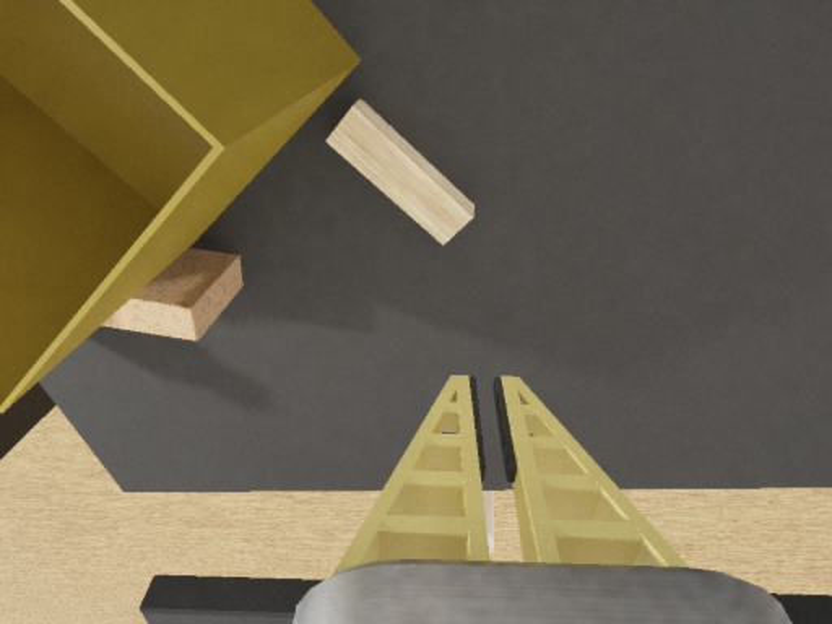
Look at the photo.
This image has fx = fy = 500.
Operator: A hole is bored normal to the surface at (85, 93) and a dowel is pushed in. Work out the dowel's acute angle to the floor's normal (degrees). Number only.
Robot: 0
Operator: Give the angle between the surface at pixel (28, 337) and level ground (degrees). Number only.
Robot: 90
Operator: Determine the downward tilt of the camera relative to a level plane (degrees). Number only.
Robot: 55
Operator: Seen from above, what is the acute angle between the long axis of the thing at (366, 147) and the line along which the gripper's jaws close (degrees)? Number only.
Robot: 41
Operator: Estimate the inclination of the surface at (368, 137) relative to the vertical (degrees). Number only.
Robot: 90
